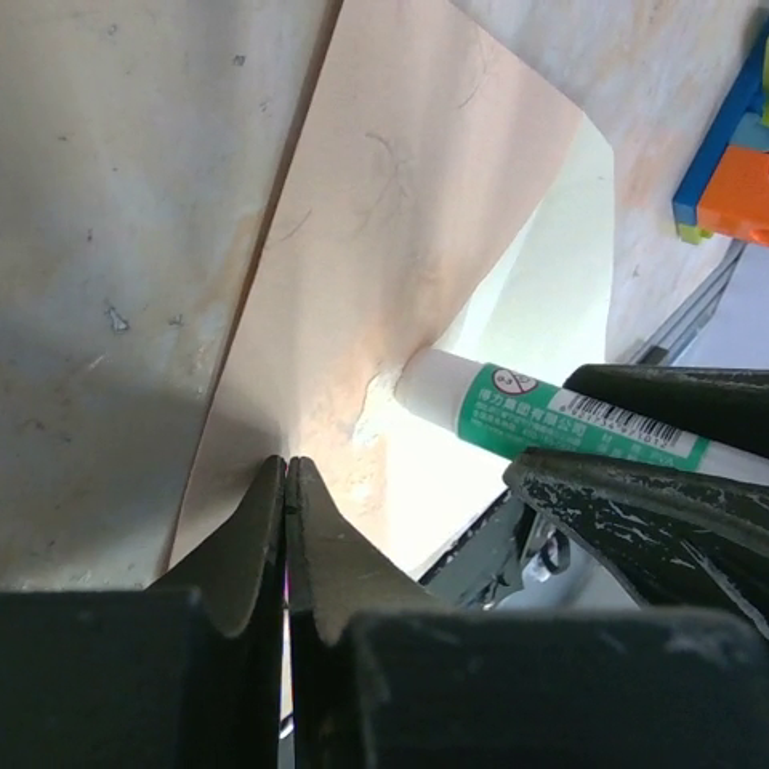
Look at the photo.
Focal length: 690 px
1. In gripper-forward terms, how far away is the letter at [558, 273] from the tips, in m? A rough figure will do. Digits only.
0.10
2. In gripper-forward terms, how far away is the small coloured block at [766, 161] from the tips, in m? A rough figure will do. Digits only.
0.20
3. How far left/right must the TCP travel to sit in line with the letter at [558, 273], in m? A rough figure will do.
0.09 right
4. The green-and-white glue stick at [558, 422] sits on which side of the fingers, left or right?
right
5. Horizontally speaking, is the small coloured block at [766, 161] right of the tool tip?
yep
